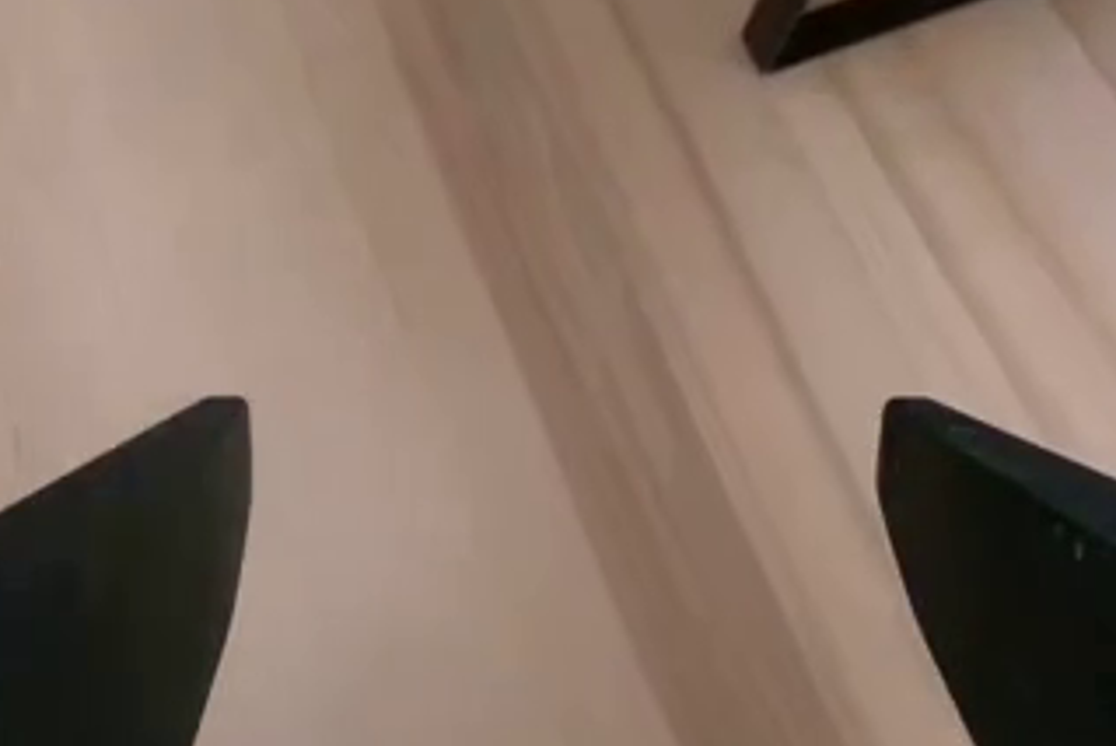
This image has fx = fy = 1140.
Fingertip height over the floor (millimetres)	105
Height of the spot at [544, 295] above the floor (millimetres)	0
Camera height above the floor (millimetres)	213
